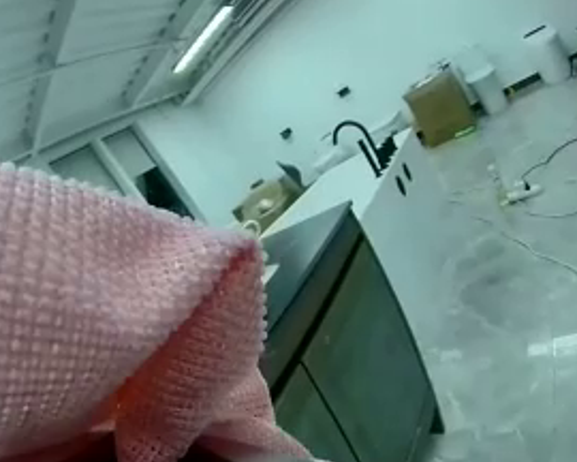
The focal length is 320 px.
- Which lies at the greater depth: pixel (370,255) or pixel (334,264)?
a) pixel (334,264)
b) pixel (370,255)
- b)
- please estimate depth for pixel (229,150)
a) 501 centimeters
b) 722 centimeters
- a)
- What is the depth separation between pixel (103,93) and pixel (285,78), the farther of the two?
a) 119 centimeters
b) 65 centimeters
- a)
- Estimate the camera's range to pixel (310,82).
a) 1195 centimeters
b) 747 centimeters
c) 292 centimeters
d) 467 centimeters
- d)
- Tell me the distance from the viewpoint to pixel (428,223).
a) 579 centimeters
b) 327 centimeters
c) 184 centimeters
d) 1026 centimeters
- c)
